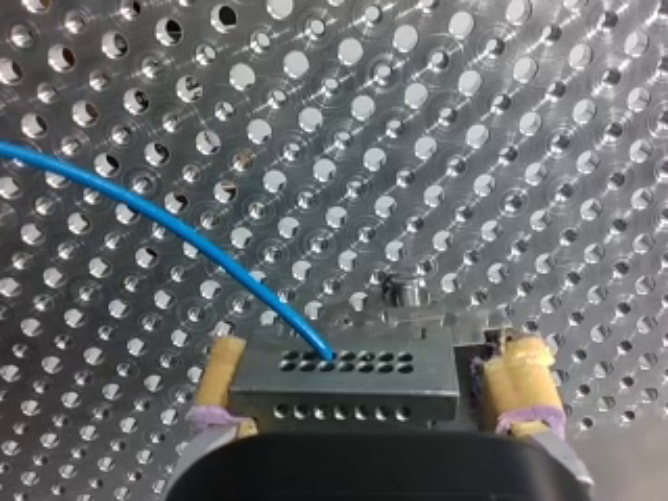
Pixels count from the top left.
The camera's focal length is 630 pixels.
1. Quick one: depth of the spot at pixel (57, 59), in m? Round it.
0.23
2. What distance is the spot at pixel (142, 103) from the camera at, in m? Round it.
0.24
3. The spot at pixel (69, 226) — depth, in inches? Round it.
10
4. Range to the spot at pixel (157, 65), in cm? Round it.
23
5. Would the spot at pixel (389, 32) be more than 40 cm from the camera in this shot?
No
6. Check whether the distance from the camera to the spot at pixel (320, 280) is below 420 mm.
Yes
